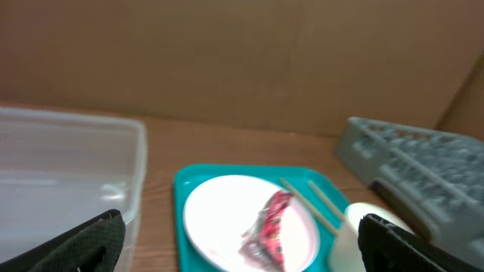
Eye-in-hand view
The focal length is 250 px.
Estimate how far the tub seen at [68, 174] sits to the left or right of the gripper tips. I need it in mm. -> About 241 mm to the left, I think.
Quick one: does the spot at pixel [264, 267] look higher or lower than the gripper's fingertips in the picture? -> The spot at pixel [264, 267] is lower in the picture.
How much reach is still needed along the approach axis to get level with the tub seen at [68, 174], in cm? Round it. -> 21 cm more.
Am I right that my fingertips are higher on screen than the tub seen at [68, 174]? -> No.
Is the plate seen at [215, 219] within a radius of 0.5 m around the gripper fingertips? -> yes
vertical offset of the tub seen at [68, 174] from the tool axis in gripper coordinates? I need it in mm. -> For the arm to point straight at the tub seen at [68, 174], its up/down shift in the gripper's own frame is 123 mm down.
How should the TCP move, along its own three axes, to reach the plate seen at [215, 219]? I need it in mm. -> It's 37 mm to the left, 181 mm down and 185 mm forward.
